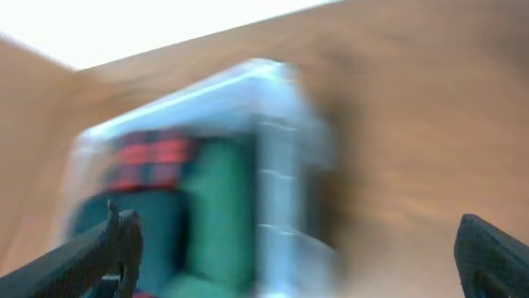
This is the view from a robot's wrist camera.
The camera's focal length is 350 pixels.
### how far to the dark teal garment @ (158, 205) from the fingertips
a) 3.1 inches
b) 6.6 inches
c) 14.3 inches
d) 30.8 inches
c) 14.3 inches

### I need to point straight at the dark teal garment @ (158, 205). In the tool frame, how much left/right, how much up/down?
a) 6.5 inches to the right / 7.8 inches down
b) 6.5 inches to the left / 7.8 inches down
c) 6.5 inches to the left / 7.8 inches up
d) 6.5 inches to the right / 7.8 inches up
b) 6.5 inches to the left / 7.8 inches down

